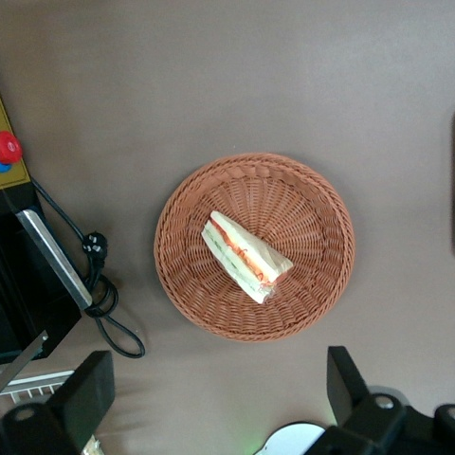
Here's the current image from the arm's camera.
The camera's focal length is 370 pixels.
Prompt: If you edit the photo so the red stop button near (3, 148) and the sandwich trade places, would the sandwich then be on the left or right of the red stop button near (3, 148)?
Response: left

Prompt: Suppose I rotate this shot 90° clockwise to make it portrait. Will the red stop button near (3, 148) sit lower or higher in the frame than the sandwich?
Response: higher

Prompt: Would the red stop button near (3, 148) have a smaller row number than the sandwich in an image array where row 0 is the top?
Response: yes

